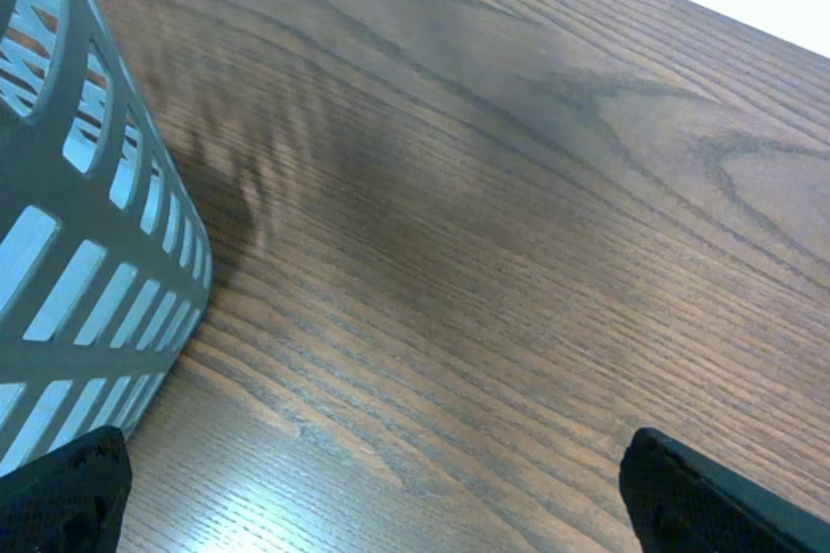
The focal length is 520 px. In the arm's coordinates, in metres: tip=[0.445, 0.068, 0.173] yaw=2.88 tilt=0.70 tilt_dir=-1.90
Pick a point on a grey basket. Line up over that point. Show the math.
Grey basket: pixel (37, 255)
Going straight down, the gripper lands at: (351, 423)
Gap right in the image: about -0.066 m
Gap up in the image: about 0.036 m
Image right, in the arm's axes = (cos(yaw), sin(yaw)) = (cos(2.88), sin(2.88)) = (-0.966, 0.259)
Image up, in the arm's axes = (-sin(yaw), cos(yaw)) = (-0.259, -0.966)
Move = gap right * image right + gap up * image up = -0.066 * (-0.966, 0.259) + 0.036 * (-0.259, -0.966) = (0.054, -0.052) m
Target = tip + move = (0.445, 0.068) + (0.054, -0.052) = (0.499, 0.016) m
Distance to move = sqrt(0.054^2 + (-0.052)^2) = 0.075 m
Lined up already (within 0.02 m)? 0.075 >= 0.02, so no
